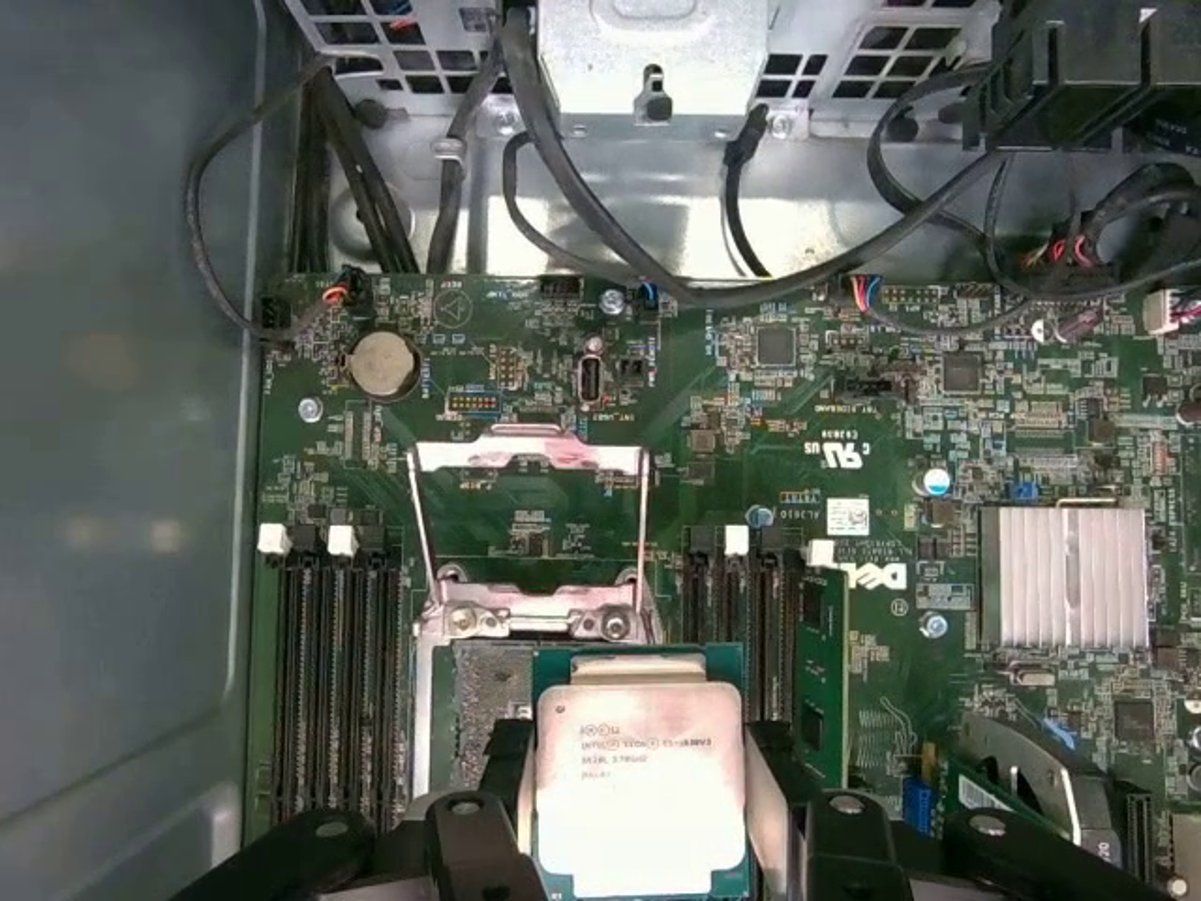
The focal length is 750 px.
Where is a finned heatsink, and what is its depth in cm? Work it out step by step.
Location: (1064, 573)
Opposite edges: (982, 578), (1147, 578)
Span in pixels = 1147 - 982 = 165 px
Actual span ≈ 4.7 cm
Depth = focal length · actual span / span in pixels = 750 · 4.7 / 165 = 21.4 cm
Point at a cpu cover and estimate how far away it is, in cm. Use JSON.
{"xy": [492, 455], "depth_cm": 23.1}
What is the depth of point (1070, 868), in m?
0.10
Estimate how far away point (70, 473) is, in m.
0.15
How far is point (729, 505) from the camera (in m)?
0.23
